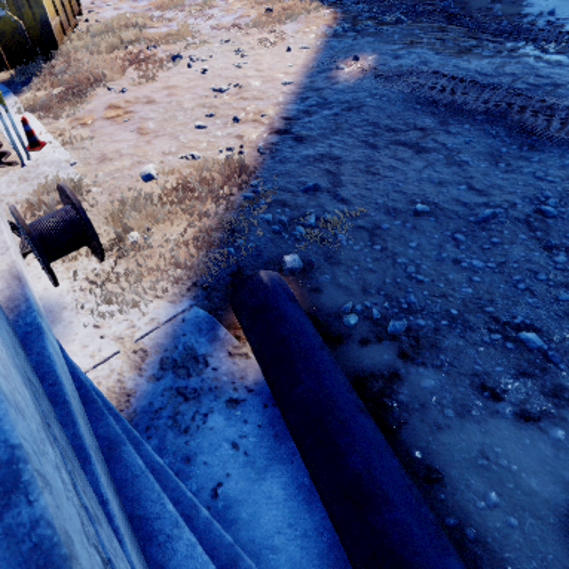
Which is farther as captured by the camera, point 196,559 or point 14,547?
point 196,559

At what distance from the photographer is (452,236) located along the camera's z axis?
15.0 feet

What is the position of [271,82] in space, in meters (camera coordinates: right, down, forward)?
(-0.25, -3.30, 7.58)

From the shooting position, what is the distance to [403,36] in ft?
27.3

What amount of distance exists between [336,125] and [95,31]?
817cm

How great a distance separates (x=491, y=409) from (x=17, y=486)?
319 centimetres

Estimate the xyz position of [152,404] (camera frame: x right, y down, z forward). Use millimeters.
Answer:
(-997, 886, 3481)

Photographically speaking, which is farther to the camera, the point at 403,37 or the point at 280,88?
the point at 403,37

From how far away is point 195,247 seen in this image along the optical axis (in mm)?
4571

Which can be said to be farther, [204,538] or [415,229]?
[415,229]

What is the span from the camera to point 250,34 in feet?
31.3

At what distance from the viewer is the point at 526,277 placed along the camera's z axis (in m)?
4.11

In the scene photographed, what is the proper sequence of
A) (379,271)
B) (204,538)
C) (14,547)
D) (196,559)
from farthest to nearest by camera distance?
(379,271)
(204,538)
(196,559)
(14,547)

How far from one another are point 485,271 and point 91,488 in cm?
360

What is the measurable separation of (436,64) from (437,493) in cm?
625

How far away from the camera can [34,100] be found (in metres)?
7.85

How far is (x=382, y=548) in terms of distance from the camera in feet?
7.84

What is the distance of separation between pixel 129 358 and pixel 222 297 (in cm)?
95

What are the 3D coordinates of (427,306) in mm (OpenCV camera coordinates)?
(1091, 159, 3998)

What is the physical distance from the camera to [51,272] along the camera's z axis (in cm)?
402

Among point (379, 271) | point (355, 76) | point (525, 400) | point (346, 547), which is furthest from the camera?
point (355, 76)

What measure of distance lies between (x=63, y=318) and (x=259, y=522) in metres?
2.47

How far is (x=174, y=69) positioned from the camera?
845cm
